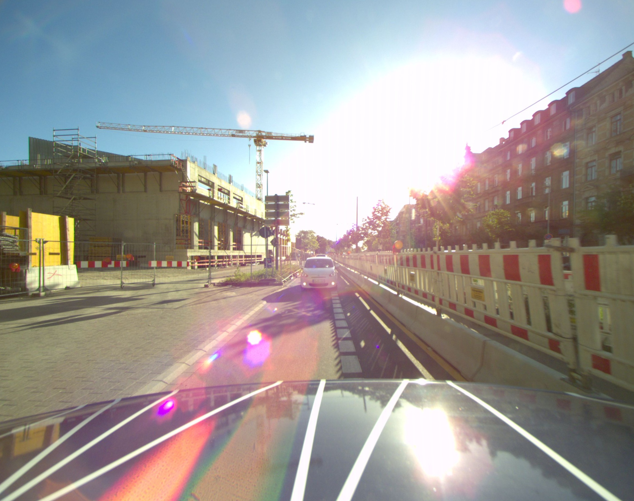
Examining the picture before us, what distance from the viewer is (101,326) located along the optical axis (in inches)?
229

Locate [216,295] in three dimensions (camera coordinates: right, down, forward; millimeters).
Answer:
(-4107, 1835, 10117)

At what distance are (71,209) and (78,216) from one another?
646 centimetres

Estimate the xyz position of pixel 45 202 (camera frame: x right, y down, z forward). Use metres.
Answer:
(-29.41, -5.14, 27.65)

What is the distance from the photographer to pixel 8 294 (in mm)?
8456

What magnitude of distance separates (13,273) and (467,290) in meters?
12.8

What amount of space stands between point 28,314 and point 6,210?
3469 centimetres

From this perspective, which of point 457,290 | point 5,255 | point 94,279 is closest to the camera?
point 457,290

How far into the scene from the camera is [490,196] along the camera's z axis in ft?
141

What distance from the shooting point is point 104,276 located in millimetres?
16700

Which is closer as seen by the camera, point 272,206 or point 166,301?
point 166,301

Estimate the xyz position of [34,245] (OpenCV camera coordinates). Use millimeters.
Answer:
(-10451, -173, 9401)

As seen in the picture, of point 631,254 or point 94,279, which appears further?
point 631,254

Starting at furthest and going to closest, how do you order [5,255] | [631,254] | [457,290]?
[631,254], [5,255], [457,290]

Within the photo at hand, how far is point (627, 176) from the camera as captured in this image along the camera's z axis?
2227cm

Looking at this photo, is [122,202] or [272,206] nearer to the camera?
[272,206]

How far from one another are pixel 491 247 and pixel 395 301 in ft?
135

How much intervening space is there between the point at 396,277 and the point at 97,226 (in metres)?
32.8

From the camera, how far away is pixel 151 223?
2590 cm

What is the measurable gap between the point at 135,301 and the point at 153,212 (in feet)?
68.6

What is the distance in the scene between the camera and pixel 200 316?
679 cm

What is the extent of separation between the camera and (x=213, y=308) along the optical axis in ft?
25.4

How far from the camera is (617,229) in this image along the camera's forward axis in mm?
19822
